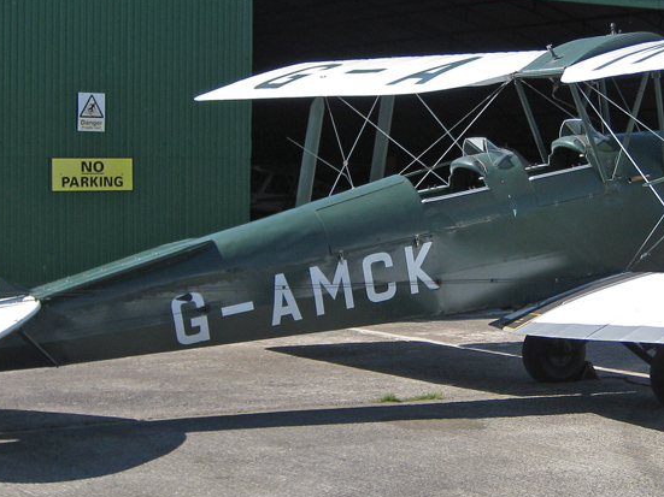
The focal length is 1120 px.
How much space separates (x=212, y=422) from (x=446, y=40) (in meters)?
18.3

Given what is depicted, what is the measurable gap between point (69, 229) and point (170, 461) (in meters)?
7.99

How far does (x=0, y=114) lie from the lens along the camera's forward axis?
549 inches

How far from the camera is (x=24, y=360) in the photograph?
722 centimetres

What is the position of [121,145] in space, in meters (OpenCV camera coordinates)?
(-2.70, -1.34, 14.56)

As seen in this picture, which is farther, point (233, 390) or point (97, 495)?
point (233, 390)

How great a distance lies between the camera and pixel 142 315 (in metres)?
7.63

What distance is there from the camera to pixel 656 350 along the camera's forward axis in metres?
8.54

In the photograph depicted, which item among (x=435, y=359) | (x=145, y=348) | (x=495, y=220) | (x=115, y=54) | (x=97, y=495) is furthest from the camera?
(x=115, y=54)

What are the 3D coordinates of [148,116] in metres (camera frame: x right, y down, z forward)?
(-2.37, -1.73, 14.69)

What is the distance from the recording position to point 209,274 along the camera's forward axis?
26.0 ft

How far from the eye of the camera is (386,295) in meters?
8.62

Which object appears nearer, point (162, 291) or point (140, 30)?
point (162, 291)

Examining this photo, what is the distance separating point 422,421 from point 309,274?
1.36 meters

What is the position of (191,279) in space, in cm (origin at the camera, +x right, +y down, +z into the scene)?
(-97, 21, 785)

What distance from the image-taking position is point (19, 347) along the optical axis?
7178 mm

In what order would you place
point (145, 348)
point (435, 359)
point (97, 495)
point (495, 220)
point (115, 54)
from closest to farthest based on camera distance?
1. point (97, 495)
2. point (145, 348)
3. point (495, 220)
4. point (435, 359)
5. point (115, 54)

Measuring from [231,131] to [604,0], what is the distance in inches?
264

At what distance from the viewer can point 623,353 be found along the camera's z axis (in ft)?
39.4

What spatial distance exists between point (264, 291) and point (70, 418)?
165cm

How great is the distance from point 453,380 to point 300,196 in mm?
2461

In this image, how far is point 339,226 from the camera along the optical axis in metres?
8.52

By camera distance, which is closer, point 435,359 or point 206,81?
point 435,359
